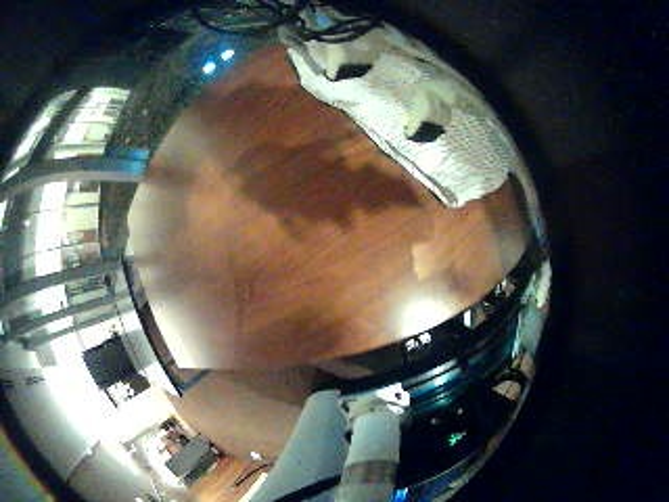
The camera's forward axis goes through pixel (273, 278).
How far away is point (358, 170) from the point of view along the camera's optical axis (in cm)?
13.4

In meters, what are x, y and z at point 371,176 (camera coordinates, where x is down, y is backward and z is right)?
(-0.108, -0.130, 0.105)

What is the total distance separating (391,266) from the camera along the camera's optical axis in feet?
0.46

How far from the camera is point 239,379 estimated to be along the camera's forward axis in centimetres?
144.2

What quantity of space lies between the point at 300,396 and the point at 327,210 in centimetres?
147.0

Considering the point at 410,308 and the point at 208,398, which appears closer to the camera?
the point at 410,308

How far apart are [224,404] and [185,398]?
5.480 feet

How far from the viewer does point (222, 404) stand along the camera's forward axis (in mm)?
1781

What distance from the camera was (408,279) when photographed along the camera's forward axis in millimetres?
133

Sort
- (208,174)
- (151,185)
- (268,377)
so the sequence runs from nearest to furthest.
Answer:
(208,174), (151,185), (268,377)

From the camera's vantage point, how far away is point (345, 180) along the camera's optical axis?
0.470ft

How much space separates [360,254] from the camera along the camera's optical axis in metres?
0.15

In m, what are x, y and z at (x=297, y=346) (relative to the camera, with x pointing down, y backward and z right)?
(0.096, -0.209, 0.036)

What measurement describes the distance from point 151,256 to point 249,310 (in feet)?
1.16

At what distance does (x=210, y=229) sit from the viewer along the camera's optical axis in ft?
0.80

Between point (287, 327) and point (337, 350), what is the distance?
0.07m

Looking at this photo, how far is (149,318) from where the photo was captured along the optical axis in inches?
87.21

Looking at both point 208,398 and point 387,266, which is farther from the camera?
point 208,398

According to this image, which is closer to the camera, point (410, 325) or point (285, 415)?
point (410, 325)

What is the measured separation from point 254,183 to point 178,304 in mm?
311

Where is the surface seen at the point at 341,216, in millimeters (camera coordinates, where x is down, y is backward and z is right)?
(-67, -154, 75)

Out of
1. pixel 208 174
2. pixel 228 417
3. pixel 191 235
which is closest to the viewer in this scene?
pixel 208 174

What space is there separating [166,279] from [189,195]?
0.21 metres
